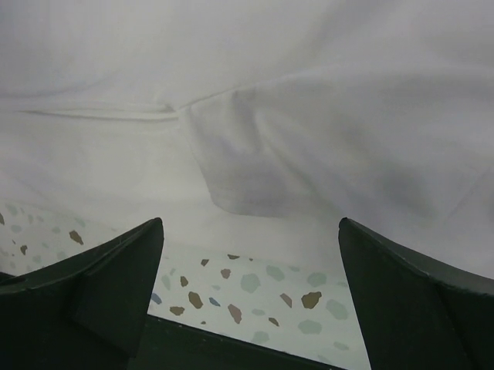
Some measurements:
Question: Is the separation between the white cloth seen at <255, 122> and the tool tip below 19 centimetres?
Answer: Yes

